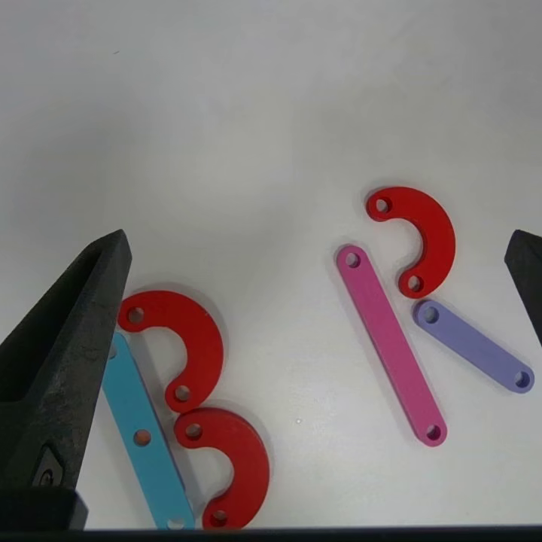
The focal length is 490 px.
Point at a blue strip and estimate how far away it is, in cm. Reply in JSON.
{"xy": [126, 396], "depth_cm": 26.2}
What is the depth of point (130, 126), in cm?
27.8
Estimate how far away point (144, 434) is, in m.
0.27
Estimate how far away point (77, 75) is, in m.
0.28
